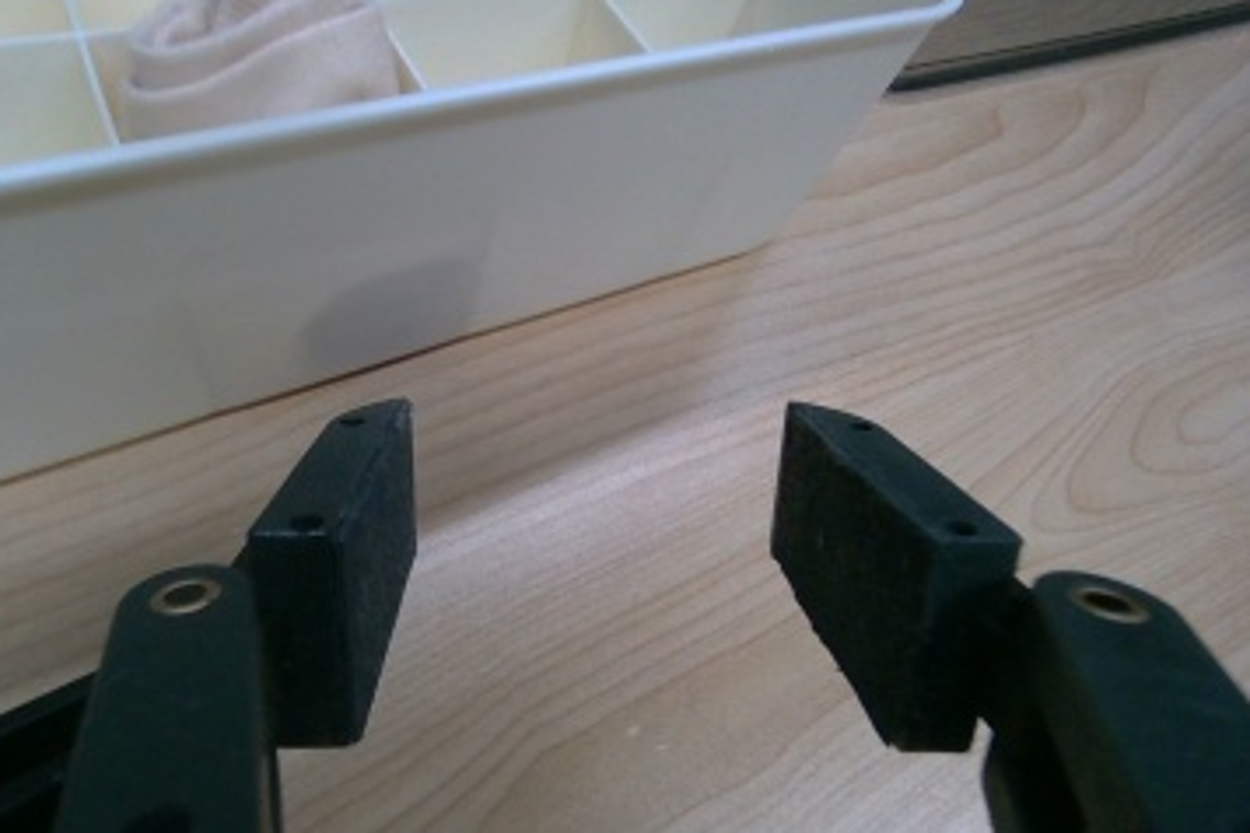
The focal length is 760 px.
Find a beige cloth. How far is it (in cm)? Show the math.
Pixel: (239, 57)
Edges: (132, 72), (385, 30)
Span in the image = sqrt((385 - 132)^2 + (72 - 30)^2) = 256 px
Real span ≈ 4.6 cm
Distance = focal length * real span / span in the image = 760 * 4.6 / 256 = 13.7 cm
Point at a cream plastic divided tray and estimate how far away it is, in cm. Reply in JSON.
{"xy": [64, 285], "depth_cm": 10.8}
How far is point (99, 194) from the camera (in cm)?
9.7
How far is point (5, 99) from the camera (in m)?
0.145
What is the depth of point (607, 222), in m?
0.163
